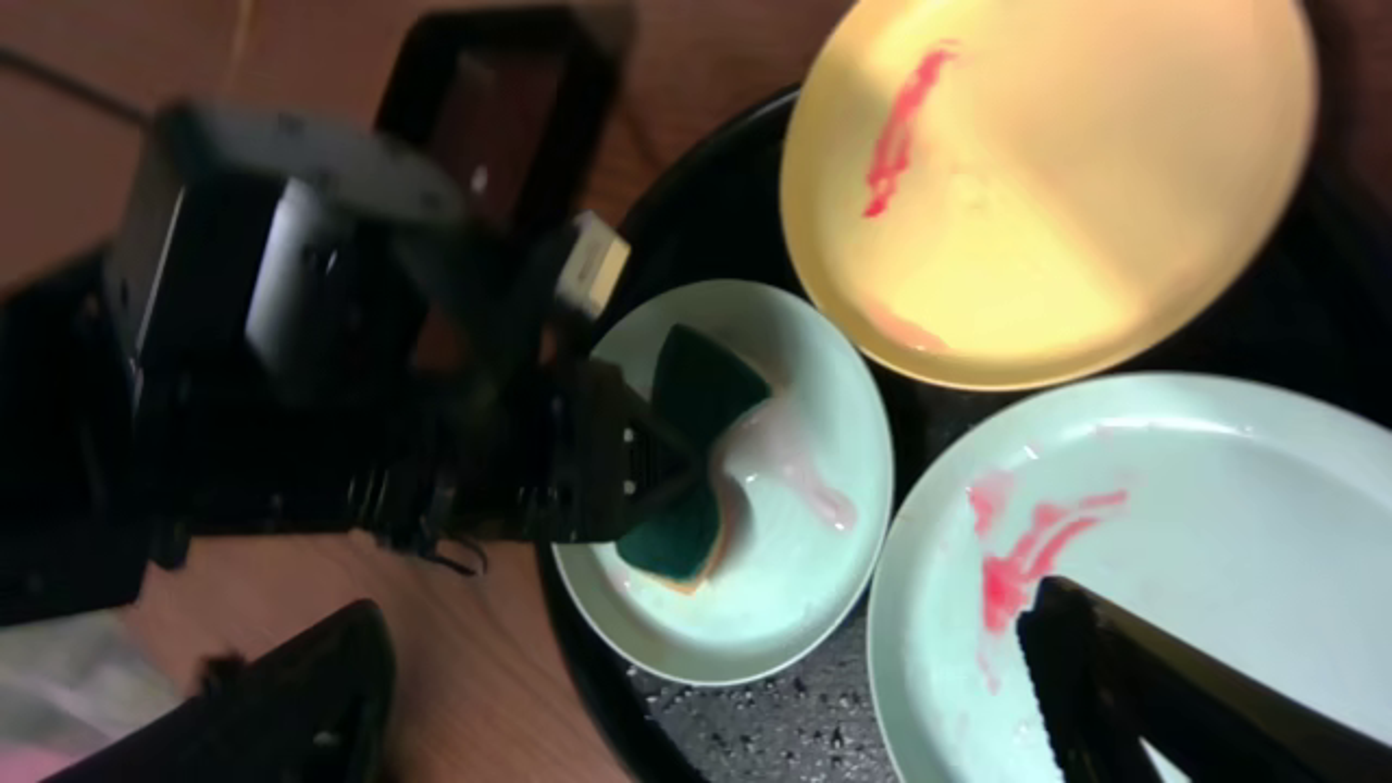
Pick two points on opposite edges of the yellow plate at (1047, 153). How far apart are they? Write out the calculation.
Real span ≈ 17.5 cm
Edges: (781, 194), (1288, 194)
Span in the image = 1288 − 781 = 507 px
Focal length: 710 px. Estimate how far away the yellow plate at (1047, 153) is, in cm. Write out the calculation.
Distance = focal length × real span ÷ span in the image = 710 × 17.5 ÷ 507 = 24.5 cm
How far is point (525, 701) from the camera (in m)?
0.399
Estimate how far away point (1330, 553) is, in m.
0.205
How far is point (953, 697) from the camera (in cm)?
26.1
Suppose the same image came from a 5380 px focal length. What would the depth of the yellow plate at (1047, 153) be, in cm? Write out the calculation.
Distance = focal length × real span ÷ span in the image = 5380 × 17.5 ÷ 507 = 185.7 cm
